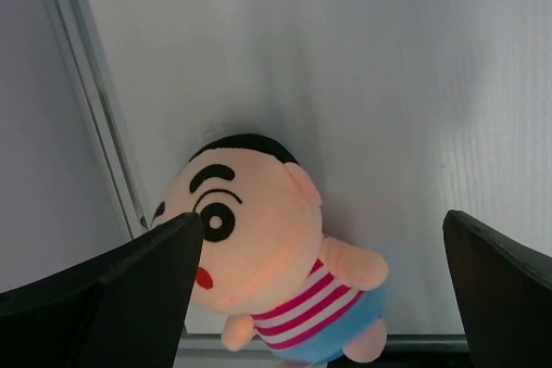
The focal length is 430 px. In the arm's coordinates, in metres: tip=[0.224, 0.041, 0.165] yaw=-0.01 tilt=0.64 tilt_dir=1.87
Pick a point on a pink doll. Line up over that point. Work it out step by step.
Pink doll: at (292, 286)
Where the gripper would land: (371, 139)
Offset right in the image ≈ -0.037 m
Offset up in the image ≈ -0.076 m
Image right, in the arm's axes = (cos(yaw), sin(yaw)) = (cos(-0.01), sin(-0.01)) = (1.000, -0.010)
Image up, in the arm's axes = (-sin(yaw), cos(yaw)) = (0.010, 1.000)
Move = offset right × image right + offset up × image up = -0.037 × (1.000, -0.010) + (-0.076) × (0.010, 1.000) = (-0.038, -0.076) m
New position = tip + move = (0.224, 0.041) + (-0.038, -0.076) = (0.186, -0.035) m
Distance to move = √((-0.038)² + (-0.076)²) = 0.085 m
Lined up before the move (within 0.02 m)? 0.085 ≥ 0.02, so no
